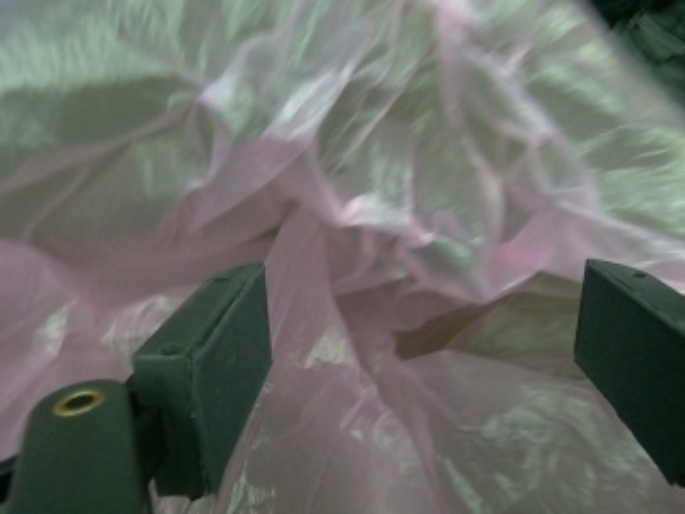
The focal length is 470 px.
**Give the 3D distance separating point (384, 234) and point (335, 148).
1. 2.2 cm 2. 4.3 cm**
1. 2.2 cm

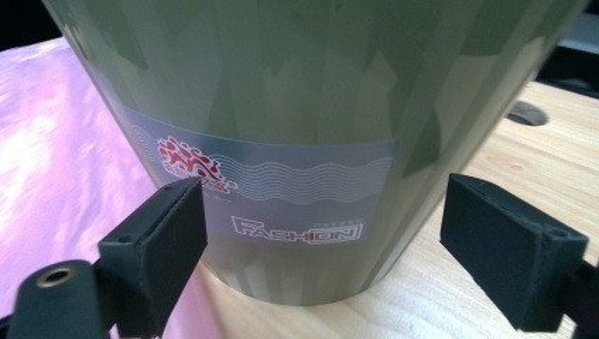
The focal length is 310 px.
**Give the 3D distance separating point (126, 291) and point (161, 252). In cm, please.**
1.0 cm

